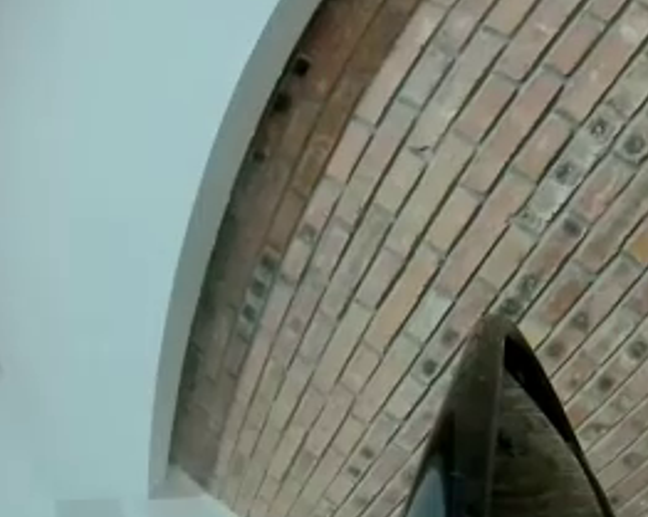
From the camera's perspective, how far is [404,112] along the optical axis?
2.132 feet

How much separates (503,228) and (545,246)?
0.248ft

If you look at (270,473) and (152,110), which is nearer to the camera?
(152,110)

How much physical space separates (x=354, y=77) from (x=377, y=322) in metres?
0.448

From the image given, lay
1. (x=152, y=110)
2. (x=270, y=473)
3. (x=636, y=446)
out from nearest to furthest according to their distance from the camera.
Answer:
(x=636, y=446) < (x=152, y=110) < (x=270, y=473)

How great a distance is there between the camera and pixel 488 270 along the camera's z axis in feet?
1.982

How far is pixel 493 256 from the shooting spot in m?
0.597

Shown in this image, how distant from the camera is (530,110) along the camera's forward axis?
54.9cm

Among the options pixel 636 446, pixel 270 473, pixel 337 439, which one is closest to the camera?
pixel 636 446

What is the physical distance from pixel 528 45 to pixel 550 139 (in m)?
0.158

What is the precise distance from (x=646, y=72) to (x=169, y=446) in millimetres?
1409

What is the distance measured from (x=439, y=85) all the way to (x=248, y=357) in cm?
68.9

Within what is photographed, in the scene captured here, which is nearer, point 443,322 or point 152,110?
point 443,322

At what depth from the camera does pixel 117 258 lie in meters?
0.829

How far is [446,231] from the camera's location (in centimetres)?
63.4

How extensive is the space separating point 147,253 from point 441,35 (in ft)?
2.162

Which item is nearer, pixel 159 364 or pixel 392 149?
pixel 392 149

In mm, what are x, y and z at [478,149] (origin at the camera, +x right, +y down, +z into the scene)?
(239, -189, 595)

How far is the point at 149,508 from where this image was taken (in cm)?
101.9

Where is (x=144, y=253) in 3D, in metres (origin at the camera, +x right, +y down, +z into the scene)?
(-0.361, -0.023, 0.783)

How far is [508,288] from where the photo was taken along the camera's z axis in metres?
0.589

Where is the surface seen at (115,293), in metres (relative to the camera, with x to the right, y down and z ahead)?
(-0.474, 0.055, 0.855)

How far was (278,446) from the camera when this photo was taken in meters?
0.900
